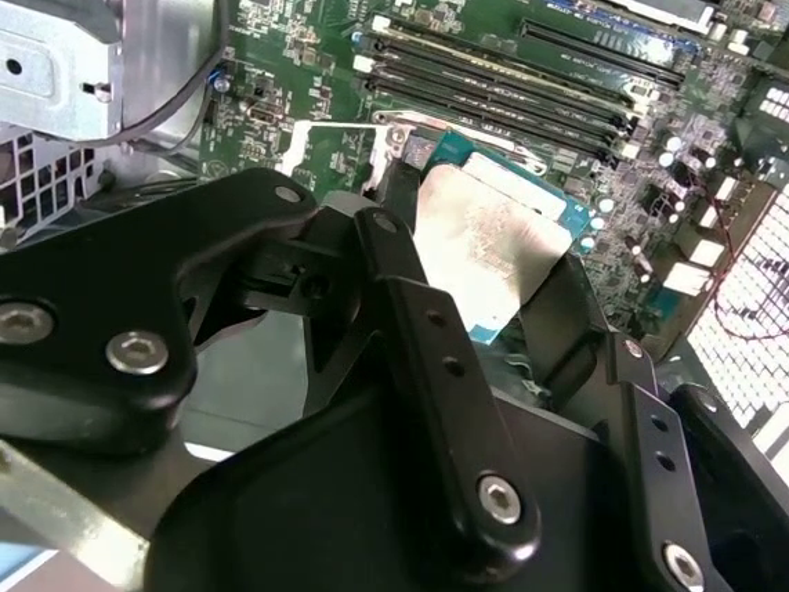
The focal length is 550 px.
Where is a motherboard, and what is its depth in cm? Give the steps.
Pixel: (603, 62)
Endpoints: (203, 134), (730, 134)
Span in the image = 730 - 203 = 527 px
Actual span ≈ 29.9 cm
Distance = focal length × actual span / span in the image = 550 × 29.9 / 527 = 31.2 cm
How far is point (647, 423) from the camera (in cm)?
9.4
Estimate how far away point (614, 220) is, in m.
0.333
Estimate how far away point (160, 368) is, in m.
0.066
